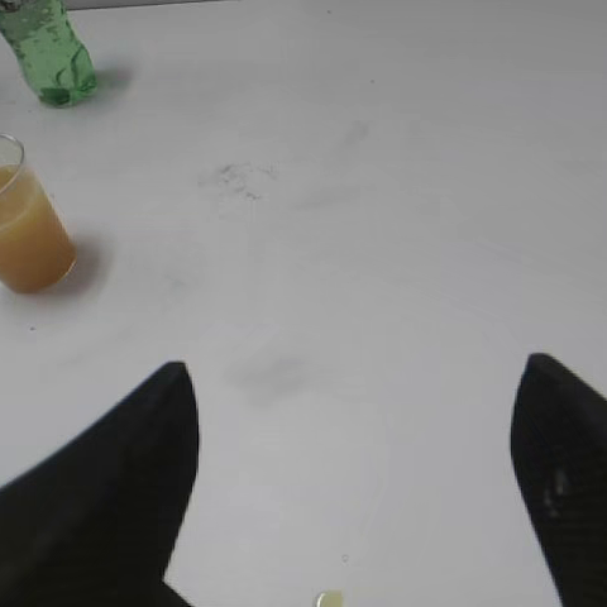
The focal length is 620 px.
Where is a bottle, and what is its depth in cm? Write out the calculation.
Position in the image: (36, 25)
Endpoints: (17, 57), (72, 30)
Span in the image = sqrt((72 - 17)^2 + (57 - 30)^2) = 61 px
Actual span: about 5.2 cm
Distance = focal length * actual span / span in the image = 620 * 5.2 / 61 = 52.9 cm
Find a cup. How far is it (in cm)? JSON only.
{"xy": [10, 228], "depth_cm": 38.5}
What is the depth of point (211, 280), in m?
0.43
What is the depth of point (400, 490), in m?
0.33
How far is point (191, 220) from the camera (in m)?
0.46
